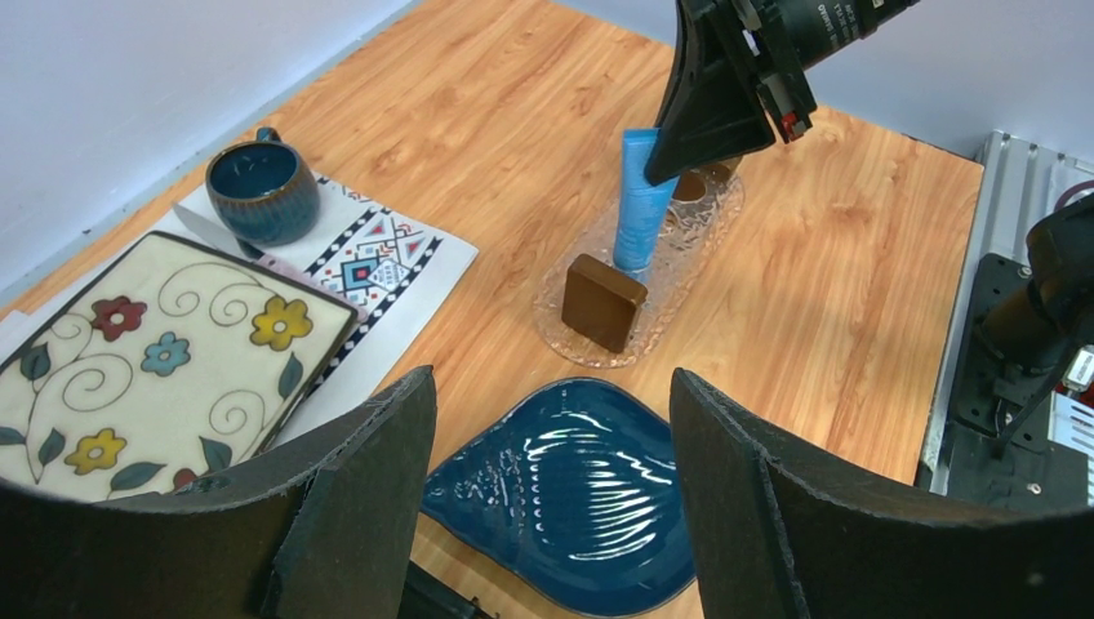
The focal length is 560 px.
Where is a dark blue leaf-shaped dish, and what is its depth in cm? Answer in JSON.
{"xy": [556, 493], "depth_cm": 38.3}
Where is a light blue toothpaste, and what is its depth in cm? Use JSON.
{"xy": [644, 199], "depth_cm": 37.3}
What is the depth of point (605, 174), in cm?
58.0
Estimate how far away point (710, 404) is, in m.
0.115
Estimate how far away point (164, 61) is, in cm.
51.7
